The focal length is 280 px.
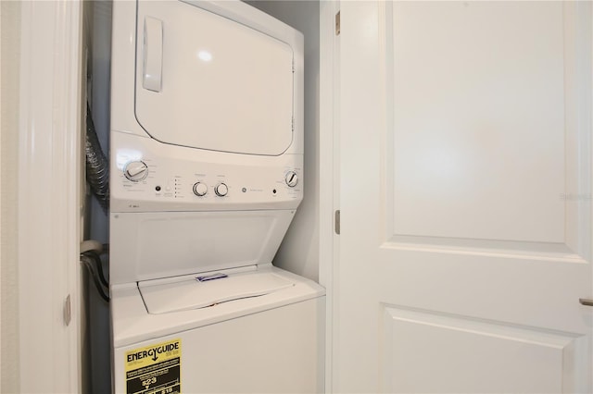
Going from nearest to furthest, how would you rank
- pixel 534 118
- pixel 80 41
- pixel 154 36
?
pixel 80 41 < pixel 534 118 < pixel 154 36

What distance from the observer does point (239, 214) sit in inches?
51.4

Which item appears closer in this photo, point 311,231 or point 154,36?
point 154,36

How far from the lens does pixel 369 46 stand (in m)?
1.11

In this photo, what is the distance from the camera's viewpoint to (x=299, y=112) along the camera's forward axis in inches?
56.7

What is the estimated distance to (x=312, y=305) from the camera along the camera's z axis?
1229 millimetres

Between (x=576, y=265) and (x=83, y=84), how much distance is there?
5.62 ft

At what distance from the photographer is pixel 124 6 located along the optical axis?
0.98 m

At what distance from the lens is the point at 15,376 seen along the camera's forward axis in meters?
0.56

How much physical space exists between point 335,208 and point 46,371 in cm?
107

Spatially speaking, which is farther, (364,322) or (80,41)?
(364,322)

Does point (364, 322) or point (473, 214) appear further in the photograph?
point (364, 322)

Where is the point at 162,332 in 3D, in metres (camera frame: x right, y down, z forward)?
(-0.41, 0.42, 0.85)

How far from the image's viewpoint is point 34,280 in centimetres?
58

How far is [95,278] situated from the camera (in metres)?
1.29

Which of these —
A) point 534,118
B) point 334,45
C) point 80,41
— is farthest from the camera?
point 334,45

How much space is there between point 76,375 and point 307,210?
43.8 inches

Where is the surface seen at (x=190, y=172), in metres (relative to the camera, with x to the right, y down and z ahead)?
(-0.42, -0.10, 1.10)

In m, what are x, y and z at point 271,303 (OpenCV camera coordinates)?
(-0.10, 0.41, 1.07)

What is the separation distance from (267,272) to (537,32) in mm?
1441

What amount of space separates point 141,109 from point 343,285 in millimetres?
1042

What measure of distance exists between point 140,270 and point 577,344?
5.06 feet

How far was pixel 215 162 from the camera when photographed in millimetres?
1162
